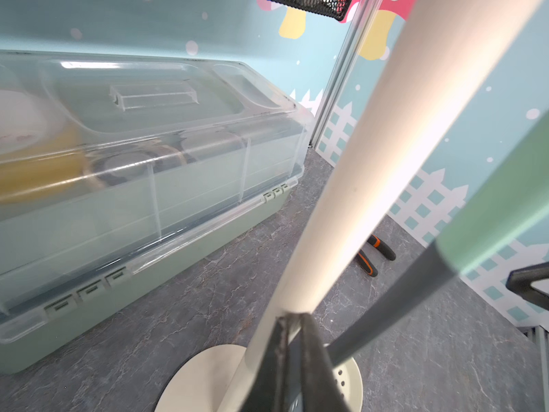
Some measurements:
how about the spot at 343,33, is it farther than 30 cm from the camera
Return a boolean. True
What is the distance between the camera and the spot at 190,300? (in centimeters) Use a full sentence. In this image, the depth of the spot at 190,300 is roughly 33.9 cm.
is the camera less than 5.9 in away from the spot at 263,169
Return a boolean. False
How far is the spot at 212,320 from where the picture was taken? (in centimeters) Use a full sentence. Along the camera's viewing axis, the spot at 212,320 is 32.8 cm out.
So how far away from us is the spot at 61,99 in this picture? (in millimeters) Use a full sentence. The distance between the lens and the spot at 61,99 is 211 mm.
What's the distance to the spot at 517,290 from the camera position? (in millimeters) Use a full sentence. The distance between the lens and the spot at 517,290 is 162 mm.
